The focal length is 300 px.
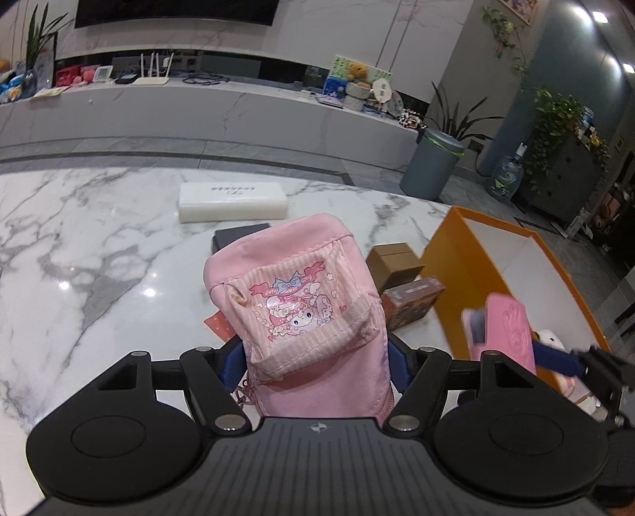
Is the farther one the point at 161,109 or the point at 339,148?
the point at 339,148

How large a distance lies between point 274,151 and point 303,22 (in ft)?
2.63

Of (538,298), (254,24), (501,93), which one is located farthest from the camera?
(501,93)

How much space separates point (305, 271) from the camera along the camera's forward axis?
137mm

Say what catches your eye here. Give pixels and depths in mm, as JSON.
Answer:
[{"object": "marble table", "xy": [79, 246], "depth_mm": 283}, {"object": "pink pouch", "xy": [302, 310], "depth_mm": 131}]

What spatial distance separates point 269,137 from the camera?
59.98 inches

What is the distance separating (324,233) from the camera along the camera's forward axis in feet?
0.47

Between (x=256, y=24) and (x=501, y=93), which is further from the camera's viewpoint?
(x=501, y=93)

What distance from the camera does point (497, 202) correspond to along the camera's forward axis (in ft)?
7.21

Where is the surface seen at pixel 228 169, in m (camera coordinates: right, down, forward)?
(-0.418, -0.447, 1.272)

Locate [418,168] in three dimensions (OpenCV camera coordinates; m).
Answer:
(0.544, -0.543, 1.510)

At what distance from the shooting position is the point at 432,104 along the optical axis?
1.78 meters

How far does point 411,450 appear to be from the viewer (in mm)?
53

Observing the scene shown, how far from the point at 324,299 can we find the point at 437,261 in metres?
0.30

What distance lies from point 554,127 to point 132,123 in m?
3.11

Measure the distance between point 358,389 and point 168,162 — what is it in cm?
140.2

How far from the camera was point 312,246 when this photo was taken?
14.3 centimetres

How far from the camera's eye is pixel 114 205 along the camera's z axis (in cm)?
35.4
